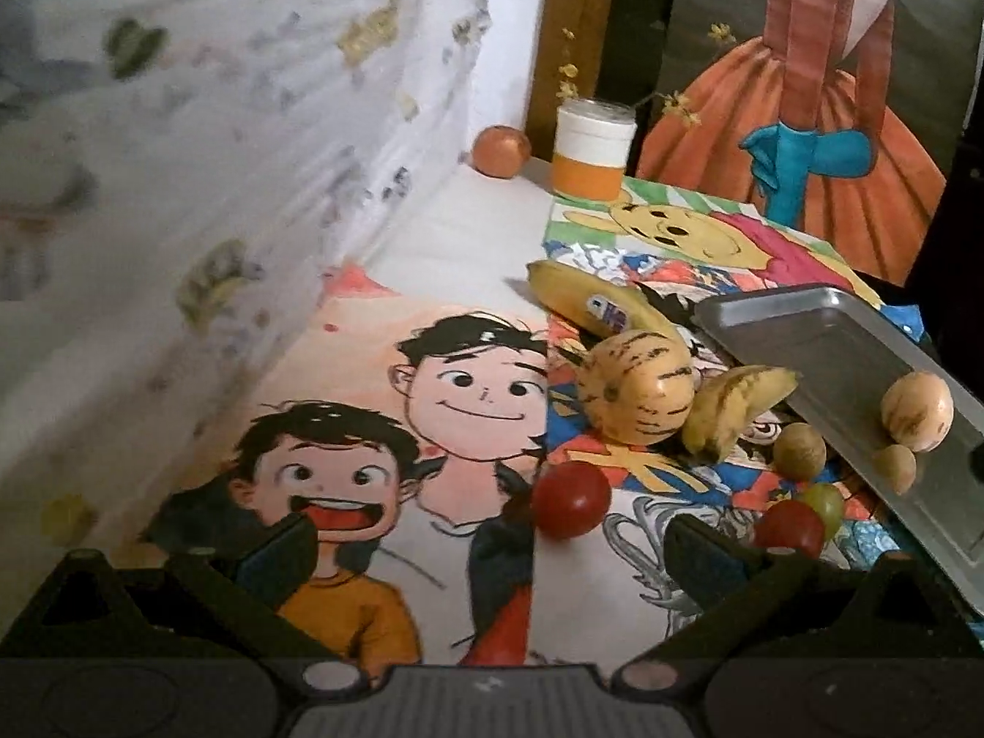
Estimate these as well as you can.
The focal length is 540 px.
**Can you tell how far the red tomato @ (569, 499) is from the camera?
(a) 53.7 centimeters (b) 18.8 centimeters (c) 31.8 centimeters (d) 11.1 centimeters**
b

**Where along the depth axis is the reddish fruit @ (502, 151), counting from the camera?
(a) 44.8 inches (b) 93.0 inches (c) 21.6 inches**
c

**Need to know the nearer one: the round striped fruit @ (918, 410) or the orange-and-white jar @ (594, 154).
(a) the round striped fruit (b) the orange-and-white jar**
a

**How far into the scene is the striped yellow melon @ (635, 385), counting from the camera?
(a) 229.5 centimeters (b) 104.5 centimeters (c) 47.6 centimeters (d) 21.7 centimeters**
d

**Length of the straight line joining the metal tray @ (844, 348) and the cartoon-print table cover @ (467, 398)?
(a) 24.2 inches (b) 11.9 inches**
b

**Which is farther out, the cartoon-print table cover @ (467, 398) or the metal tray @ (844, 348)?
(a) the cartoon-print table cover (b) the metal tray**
b

